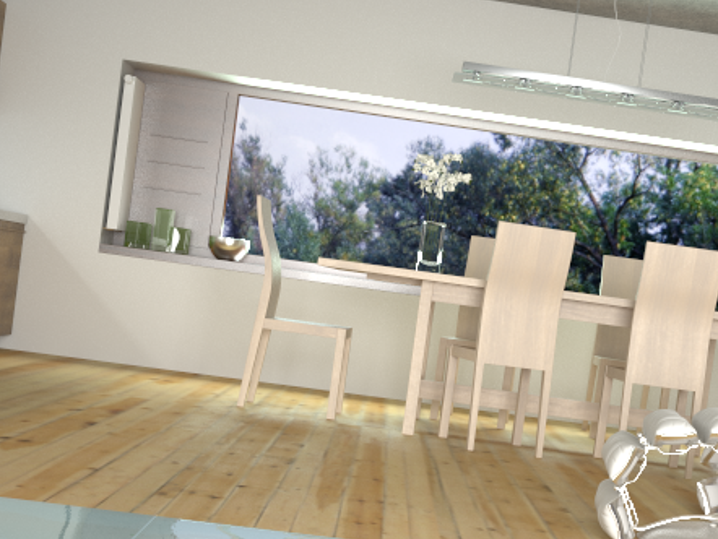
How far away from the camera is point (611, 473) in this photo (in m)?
4.14

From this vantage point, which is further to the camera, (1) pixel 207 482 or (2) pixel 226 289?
(2) pixel 226 289

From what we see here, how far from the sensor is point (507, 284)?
250 inches

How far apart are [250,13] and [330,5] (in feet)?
1.55

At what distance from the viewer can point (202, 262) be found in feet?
28.6

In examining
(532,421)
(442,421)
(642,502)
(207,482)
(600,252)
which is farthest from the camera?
(600,252)

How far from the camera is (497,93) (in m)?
8.69

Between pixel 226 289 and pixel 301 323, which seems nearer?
pixel 301 323

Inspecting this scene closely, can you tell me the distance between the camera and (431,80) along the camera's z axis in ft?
28.5

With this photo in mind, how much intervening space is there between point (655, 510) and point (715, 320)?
174 centimetres

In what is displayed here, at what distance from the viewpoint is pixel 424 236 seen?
278 inches

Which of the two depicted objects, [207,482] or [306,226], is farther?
[306,226]

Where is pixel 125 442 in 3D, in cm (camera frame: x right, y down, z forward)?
(-81, 61, 512)

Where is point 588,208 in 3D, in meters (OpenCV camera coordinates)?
(1.46, -0.39, 9.09)

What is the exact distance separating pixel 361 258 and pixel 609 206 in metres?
1.61

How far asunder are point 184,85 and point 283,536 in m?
5.84

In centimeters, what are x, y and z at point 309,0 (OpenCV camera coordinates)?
(-28, -159, 872)

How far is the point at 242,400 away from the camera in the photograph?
22.9 ft

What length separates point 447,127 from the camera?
9127 mm

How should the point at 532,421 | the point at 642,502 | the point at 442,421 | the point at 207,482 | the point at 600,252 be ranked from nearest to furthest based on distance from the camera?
the point at 207,482 → the point at 642,502 → the point at 442,421 → the point at 532,421 → the point at 600,252

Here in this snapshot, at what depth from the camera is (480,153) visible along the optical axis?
9.12 m

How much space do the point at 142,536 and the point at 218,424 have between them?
2.64 m

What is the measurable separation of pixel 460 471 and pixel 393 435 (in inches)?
41.4
